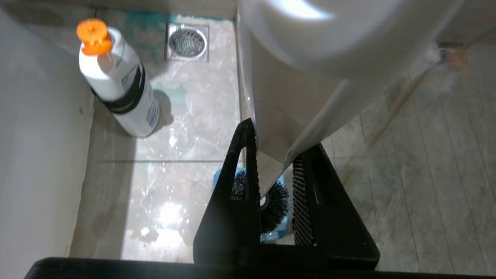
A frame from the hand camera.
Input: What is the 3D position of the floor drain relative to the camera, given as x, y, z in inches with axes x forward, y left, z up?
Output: (23.5, 5.8, 9.7)
